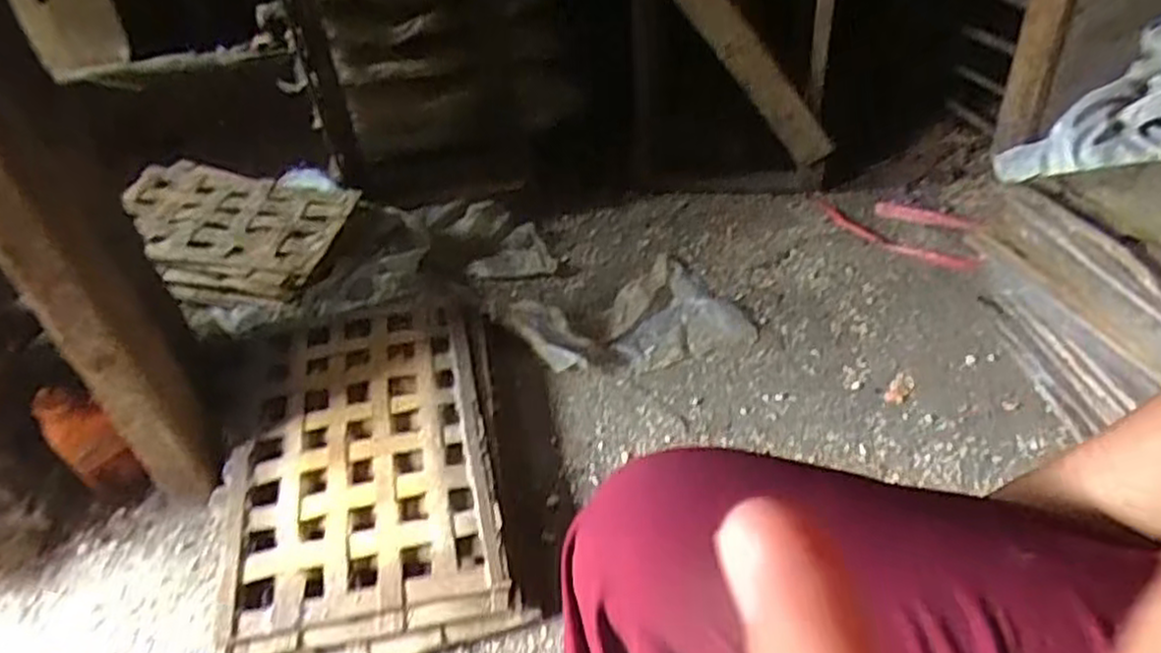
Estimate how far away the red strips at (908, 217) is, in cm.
144.1
